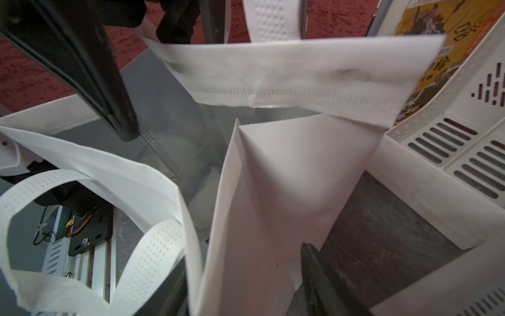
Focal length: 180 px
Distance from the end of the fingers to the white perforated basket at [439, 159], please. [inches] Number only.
17.2
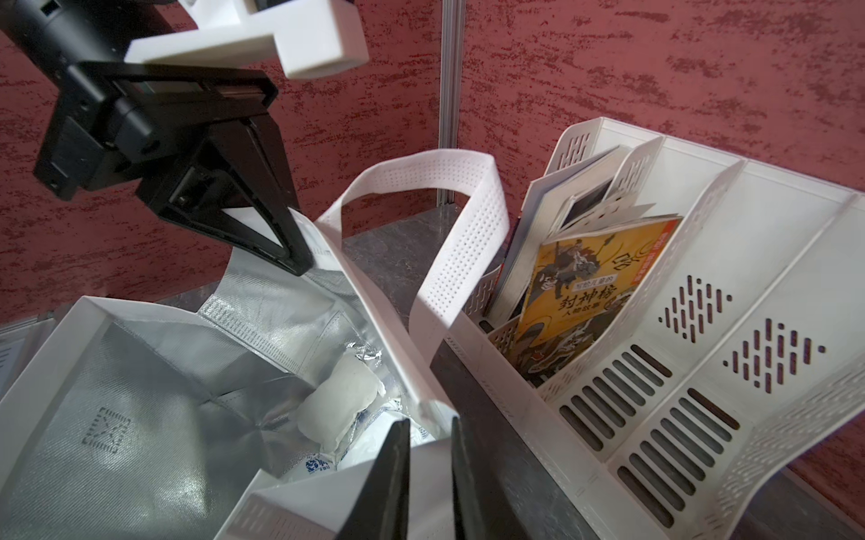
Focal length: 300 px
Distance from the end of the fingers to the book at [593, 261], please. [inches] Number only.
10.8
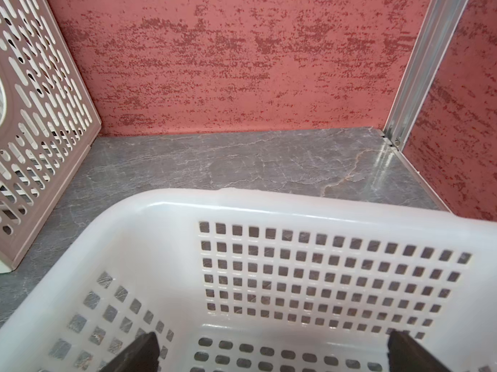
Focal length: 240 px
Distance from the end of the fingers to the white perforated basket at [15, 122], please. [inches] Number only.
12.4
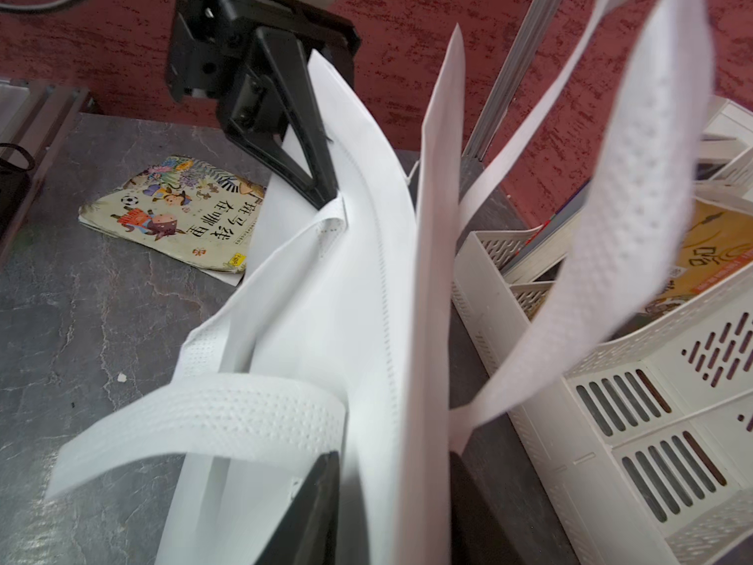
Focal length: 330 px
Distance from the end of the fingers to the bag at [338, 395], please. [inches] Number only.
1.1
